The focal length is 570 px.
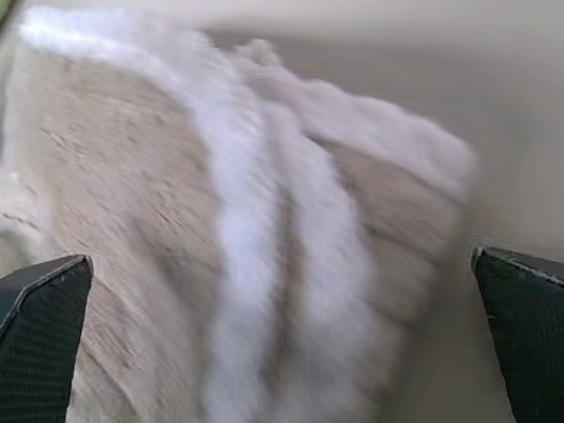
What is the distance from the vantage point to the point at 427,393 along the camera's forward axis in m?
0.088

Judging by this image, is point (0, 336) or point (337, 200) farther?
point (337, 200)

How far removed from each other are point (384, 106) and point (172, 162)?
43mm

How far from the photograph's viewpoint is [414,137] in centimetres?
10.2

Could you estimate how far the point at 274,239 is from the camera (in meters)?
0.097

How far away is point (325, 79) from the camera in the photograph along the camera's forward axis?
0.122 meters

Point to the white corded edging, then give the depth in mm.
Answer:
(254, 247), 98 mm

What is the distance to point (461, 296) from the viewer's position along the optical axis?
93 mm

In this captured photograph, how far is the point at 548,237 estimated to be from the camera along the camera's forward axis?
92 millimetres

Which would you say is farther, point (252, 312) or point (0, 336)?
point (252, 312)

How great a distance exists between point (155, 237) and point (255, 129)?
0.029m

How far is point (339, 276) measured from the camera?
9.5cm

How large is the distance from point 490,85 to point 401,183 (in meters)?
0.025

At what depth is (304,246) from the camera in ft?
0.314

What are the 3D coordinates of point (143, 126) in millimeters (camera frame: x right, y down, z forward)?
(-31, -19, 124)

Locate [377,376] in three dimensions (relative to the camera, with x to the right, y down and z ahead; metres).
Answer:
(0.015, 0.026, 0.090)
